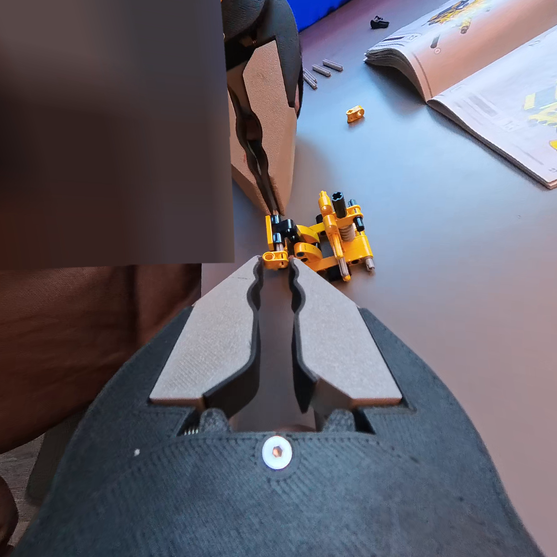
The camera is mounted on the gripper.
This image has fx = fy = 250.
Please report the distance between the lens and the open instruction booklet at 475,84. The depth is 191mm.
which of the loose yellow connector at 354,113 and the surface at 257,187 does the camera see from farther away It's the loose yellow connector at 354,113.
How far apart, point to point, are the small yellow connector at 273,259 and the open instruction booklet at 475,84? That's roughly 208mm.
